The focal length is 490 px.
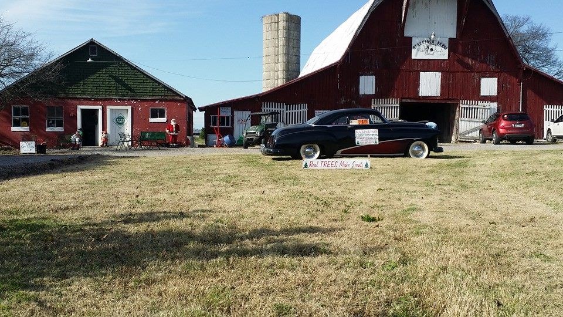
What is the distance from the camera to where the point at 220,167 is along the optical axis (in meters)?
12.4

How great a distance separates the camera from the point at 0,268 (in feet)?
13.0

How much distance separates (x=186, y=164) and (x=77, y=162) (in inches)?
155

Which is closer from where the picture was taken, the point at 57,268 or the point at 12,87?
the point at 57,268

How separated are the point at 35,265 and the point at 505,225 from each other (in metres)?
4.77

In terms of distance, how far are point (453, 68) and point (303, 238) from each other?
82.6ft

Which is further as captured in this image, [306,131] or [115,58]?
[115,58]

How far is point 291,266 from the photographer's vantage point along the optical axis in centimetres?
400

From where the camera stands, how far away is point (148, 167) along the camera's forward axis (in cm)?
1291

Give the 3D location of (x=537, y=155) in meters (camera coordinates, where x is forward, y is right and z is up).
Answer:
(13.16, 6.89, 0.09)

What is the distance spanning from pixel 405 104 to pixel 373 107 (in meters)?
4.30

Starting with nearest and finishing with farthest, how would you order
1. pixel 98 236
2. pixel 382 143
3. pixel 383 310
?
pixel 383 310 → pixel 98 236 → pixel 382 143

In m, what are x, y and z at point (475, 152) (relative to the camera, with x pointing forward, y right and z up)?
(15.55, 6.16, 0.18)

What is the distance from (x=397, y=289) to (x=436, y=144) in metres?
11.2

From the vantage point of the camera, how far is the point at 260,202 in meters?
7.06

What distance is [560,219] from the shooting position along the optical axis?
5.77 meters

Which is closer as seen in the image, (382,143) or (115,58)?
(382,143)

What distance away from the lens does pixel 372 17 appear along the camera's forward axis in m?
27.2

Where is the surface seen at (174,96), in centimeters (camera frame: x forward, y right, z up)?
(2683, -587, 339)

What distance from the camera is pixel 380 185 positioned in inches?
345

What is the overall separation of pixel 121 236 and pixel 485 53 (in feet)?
88.4

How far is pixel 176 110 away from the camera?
26719mm

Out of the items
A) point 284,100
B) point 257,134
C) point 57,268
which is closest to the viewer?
point 57,268
